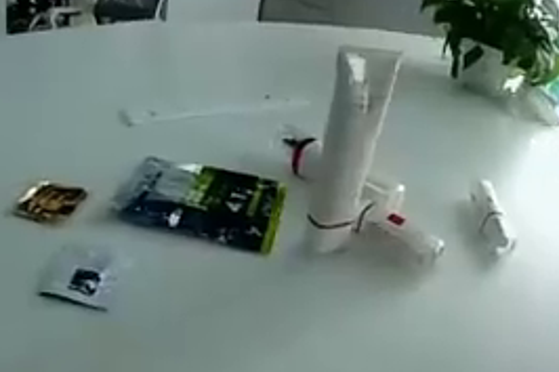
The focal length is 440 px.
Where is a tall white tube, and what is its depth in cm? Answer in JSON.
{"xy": [364, 78], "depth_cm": 31.5}
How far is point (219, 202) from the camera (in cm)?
42.7
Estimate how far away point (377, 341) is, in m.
0.325
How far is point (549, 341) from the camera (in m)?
0.348
